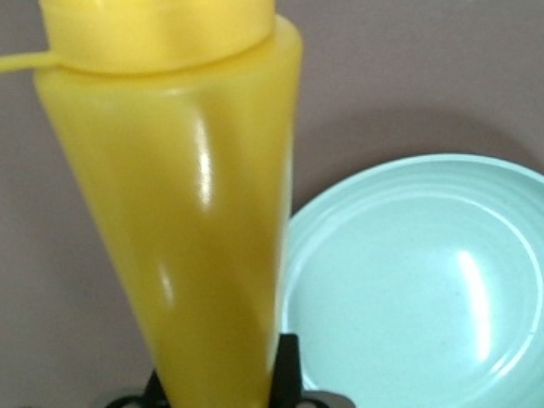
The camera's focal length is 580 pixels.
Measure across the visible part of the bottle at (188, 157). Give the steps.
True size ~ 4.0 cm
Opposite edges: (64, 150), (289, 163)
Size in the image = sqrt((289 - 64)**2 + (163 - 150)**2) = 225 px
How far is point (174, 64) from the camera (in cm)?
8.9
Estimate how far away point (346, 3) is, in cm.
26.6
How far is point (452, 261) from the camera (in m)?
0.30
